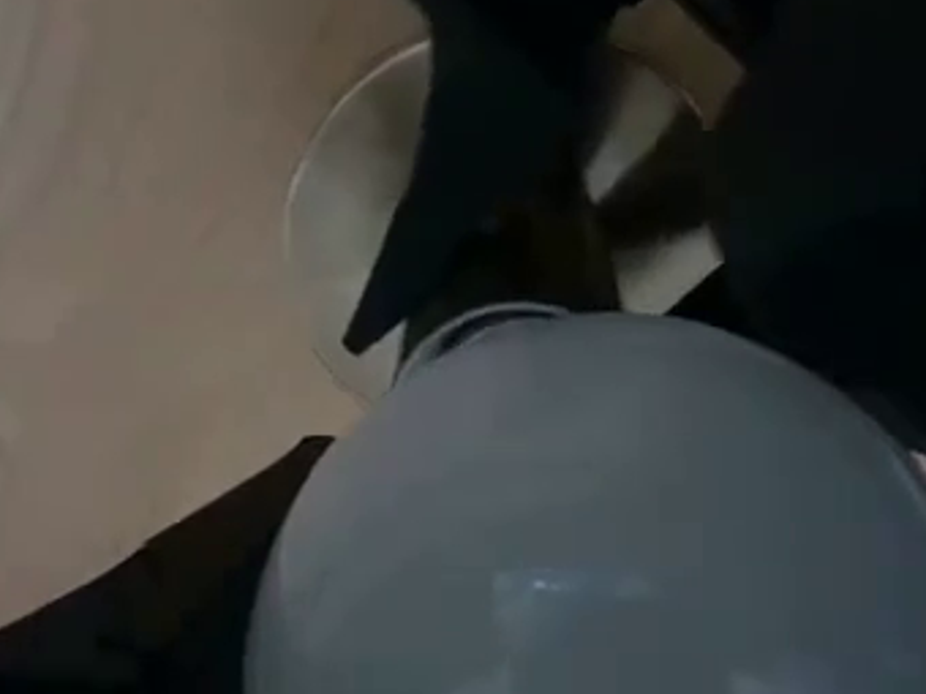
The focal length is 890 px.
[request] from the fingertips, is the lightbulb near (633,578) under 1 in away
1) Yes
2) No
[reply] 2
